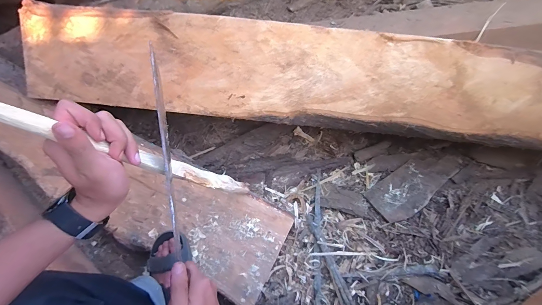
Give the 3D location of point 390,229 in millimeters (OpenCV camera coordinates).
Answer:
(390, 252, 861)

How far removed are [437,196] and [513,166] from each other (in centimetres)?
29.0

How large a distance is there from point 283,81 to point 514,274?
89.6 centimetres

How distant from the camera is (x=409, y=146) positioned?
3.289 ft

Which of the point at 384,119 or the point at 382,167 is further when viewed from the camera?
the point at 382,167

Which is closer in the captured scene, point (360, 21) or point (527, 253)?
point (527, 253)

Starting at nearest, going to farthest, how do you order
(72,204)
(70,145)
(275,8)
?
(70,145), (72,204), (275,8)

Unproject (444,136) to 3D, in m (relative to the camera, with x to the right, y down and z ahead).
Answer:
(0.523, -0.047, 0.795)

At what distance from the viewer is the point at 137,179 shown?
76.6 centimetres

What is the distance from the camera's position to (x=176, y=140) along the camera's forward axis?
108.1 cm

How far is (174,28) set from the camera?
74.5cm

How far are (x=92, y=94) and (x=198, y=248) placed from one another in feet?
1.814

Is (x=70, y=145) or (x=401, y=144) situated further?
(x=401, y=144)

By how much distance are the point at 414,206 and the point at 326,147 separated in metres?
0.356

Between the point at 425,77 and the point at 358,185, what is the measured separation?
0.411 m

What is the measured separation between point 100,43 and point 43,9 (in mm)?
179

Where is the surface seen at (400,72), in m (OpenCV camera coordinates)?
(0.360, -0.224, 0.738)

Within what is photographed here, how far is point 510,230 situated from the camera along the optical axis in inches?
33.41

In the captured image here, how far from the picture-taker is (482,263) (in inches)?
32.24

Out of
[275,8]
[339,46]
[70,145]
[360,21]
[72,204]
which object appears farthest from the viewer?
[275,8]

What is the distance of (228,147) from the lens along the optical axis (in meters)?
1.004

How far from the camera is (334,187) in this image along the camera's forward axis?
94.2 cm

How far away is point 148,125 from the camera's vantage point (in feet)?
3.811
